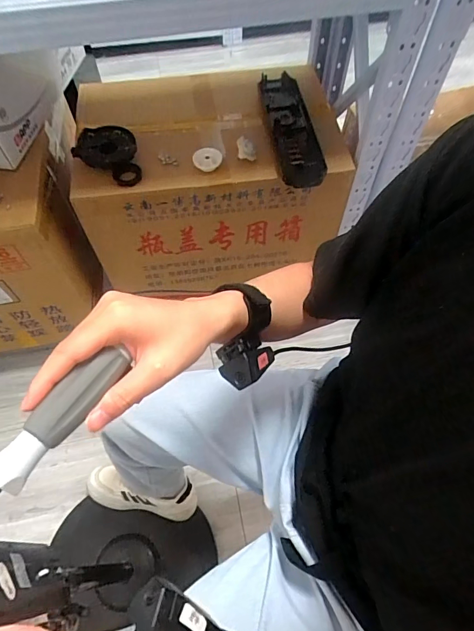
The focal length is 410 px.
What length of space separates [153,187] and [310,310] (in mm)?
511

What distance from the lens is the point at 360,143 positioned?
81.1cm

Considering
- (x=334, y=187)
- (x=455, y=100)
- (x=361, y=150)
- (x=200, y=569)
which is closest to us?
(x=361, y=150)

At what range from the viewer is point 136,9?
519 mm

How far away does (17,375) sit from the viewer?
1269 millimetres

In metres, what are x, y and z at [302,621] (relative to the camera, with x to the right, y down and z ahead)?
(0.077, 0.357, 0.474)

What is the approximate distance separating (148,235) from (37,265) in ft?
0.815

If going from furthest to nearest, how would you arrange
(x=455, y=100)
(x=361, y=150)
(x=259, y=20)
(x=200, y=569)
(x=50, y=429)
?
(x=455, y=100)
(x=200, y=569)
(x=361, y=150)
(x=259, y=20)
(x=50, y=429)

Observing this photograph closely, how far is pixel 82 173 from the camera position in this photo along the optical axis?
83.5 cm

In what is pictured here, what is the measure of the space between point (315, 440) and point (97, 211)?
64.3 cm

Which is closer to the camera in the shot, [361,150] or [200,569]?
[361,150]

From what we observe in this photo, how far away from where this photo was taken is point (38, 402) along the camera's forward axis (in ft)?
0.847

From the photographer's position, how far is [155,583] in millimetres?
274

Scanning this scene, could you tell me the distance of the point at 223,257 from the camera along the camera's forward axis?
1.025 meters

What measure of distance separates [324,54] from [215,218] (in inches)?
19.12

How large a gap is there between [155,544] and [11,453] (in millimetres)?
906

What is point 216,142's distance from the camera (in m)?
0.862

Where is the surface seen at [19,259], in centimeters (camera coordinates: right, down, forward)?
(-46.2, -11.9, 86.3)

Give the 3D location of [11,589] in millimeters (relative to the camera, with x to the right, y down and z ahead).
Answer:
(-237, 288, 426)

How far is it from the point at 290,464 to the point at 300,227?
0.577 meters

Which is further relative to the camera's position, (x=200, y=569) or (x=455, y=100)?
(x=455, y=100)

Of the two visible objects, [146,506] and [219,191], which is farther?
[146,506]

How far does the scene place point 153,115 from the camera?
941mm
